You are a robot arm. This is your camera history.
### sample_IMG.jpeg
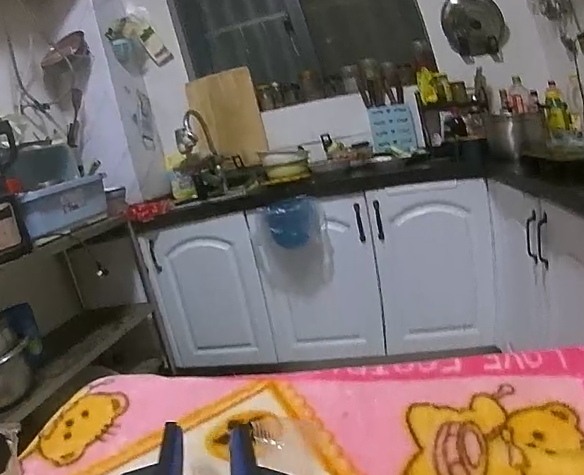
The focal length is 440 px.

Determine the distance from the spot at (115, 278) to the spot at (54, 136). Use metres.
0.72
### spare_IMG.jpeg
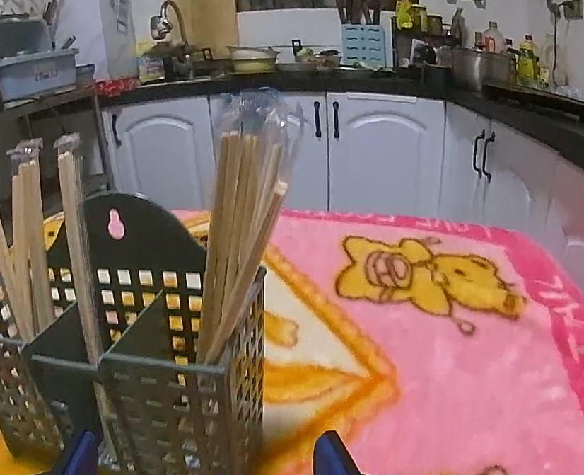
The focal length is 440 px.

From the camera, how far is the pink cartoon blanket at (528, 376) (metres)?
0.32
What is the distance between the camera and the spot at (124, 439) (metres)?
0.20
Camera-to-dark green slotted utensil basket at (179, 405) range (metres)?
0.19
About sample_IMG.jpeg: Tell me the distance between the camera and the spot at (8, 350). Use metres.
0.89
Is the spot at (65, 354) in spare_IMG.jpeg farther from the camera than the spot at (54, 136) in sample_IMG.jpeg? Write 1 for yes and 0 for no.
0
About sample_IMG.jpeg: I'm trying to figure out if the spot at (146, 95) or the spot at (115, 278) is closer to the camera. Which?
spot at (115, 278)
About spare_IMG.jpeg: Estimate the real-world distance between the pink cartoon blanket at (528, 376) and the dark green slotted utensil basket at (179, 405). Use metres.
0.30
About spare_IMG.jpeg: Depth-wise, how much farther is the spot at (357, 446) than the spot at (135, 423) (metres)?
0.06
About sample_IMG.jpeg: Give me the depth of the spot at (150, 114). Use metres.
2.01
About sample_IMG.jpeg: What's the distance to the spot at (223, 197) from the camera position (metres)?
1.52
